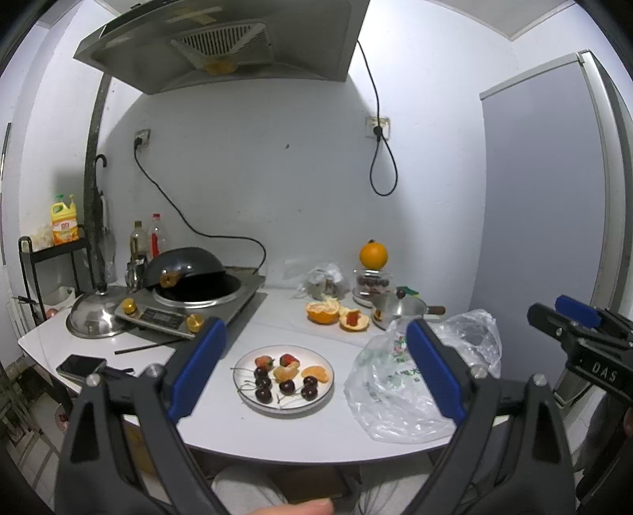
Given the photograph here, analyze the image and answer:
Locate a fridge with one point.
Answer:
[554, 198]

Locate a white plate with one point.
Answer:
[293, 408]

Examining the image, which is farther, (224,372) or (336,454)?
(224,372)

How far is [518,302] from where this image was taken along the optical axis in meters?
0.48

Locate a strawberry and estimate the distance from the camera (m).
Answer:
[353, 320], 0.641 m

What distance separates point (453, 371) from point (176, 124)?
3.649 feet

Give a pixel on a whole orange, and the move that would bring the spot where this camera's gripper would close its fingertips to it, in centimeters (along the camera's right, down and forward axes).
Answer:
[373,256], offset (18.7, -3.3, 61.5)

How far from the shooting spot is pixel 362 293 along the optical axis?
2.618 feet

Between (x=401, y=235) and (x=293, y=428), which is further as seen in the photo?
(x=401, y=235)

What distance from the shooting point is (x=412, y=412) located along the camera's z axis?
333 mm

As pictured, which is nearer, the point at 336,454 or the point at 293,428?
the point at 336,454

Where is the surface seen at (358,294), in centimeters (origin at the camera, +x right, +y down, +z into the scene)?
(15.2, 13.2, 80.7)

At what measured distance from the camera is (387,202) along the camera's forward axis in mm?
862

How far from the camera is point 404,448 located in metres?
0.26

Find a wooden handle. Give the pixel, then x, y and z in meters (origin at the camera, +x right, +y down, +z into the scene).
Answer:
(436, 310), at (0.362, 0.162, 0.632)

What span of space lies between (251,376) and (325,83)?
0.97 metres

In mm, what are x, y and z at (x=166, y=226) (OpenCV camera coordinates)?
(-610, -121, 868)

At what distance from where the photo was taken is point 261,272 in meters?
0.92

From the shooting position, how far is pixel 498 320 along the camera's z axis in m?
0.56

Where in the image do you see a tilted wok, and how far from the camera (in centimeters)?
(188, 261), 64.1 centimeters

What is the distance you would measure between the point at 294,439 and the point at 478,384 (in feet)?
1.09

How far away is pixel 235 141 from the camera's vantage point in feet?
2.65

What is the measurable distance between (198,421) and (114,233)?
3.390 ft
